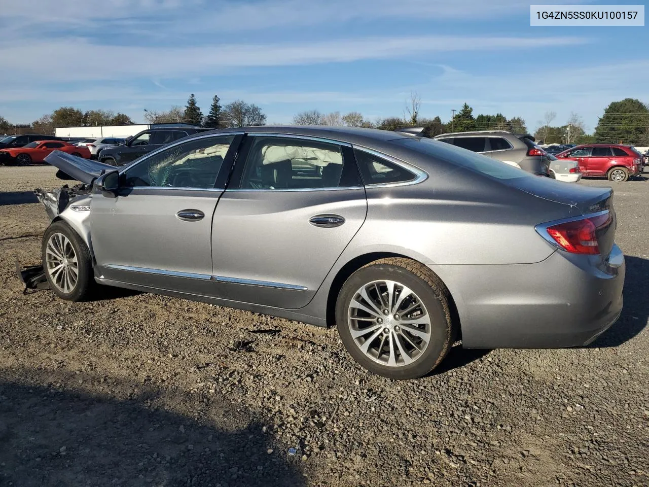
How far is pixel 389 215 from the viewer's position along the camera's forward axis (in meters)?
3.39

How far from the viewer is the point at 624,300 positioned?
16.3 ft

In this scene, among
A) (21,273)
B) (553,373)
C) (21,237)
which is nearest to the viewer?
(553,373)

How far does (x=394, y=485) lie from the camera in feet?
8.02

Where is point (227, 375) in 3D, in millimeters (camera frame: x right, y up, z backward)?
(-637, -863, -3543)

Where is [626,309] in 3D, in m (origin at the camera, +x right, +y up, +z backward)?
(2.64, -0.57, -4.72)

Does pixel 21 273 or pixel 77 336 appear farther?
pixel 21 273

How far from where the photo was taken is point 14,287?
17.6 ft

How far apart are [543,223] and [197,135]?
2.80 metres

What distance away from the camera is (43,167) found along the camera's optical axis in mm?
30031

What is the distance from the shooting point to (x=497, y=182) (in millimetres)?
3365

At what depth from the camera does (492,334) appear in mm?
3227

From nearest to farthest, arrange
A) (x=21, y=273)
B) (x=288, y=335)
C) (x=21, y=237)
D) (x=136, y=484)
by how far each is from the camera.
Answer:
(x=136, y=484), (x=288, y=335), (x=21, y=273), (x=21, y=237)

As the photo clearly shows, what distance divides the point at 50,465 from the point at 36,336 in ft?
6.13

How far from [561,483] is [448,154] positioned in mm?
2200

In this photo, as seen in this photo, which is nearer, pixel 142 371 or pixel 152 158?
pixel 142 371

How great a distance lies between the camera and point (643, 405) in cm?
312

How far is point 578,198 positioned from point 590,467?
1.57 meters

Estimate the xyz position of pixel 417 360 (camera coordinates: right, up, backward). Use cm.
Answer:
(58, -73, -335)

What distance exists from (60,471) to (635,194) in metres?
18.2

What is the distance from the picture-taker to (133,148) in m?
18.8

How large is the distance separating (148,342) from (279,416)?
1514 mm

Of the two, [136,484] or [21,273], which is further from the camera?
[21,273]
